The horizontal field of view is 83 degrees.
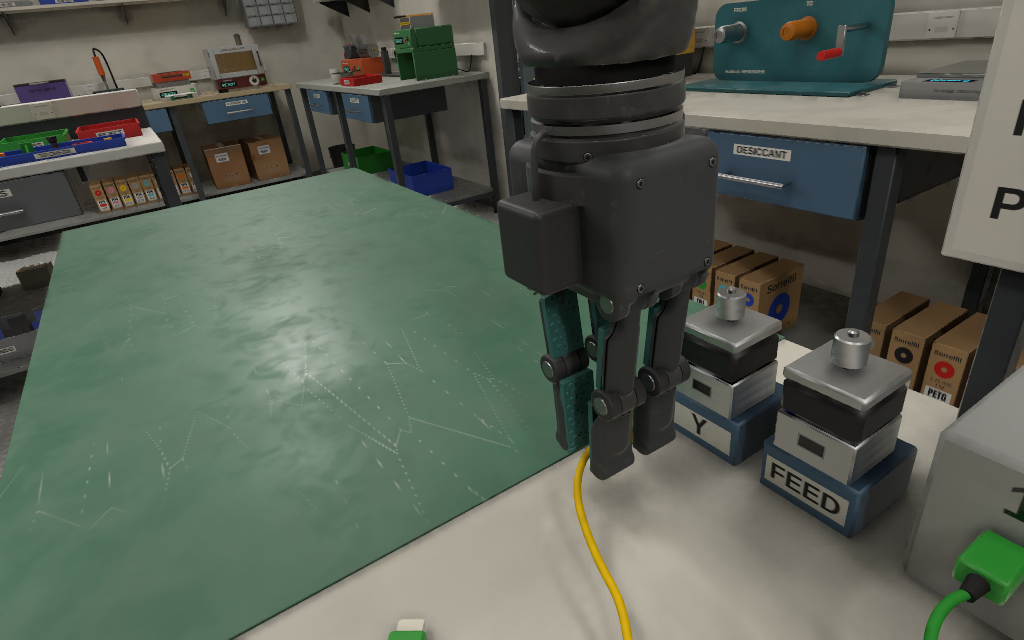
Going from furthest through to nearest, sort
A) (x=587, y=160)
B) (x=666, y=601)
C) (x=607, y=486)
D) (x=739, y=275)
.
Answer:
1. (x=739, y=275)
2. (x=607, y=486)
3. (x=666, y=601)
4. (x=587, y=160)

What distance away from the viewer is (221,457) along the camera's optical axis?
16.06 inches

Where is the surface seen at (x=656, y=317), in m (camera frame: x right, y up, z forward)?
(0.066, 0.001, 0.266)

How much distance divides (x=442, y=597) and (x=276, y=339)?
0.35 metres

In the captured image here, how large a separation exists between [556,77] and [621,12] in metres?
0.03

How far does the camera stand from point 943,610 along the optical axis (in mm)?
213

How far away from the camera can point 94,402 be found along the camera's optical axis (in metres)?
0.49

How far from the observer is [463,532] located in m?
0.33

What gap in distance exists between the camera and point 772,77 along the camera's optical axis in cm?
171.0

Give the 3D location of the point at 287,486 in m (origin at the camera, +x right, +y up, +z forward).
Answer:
(-0.144, -0.107, 0.374)

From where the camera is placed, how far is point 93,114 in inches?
96.57

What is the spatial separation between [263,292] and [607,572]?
55.1 cm

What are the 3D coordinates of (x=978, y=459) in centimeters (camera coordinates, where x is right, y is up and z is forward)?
(18.4, -5.5, 22.9)

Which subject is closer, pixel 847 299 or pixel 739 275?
pixel 739 275

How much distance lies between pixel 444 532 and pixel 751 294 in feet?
5.04

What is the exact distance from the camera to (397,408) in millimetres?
439

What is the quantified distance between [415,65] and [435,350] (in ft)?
10.47

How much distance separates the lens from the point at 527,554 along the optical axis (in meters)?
0.31

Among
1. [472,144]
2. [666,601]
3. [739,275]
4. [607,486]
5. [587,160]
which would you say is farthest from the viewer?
[472,144]

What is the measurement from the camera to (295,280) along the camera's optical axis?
700 millimetres

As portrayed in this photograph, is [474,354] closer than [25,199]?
Yes

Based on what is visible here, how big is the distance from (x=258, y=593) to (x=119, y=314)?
1.644ft

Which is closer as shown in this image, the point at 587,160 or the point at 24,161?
the point at 587,160
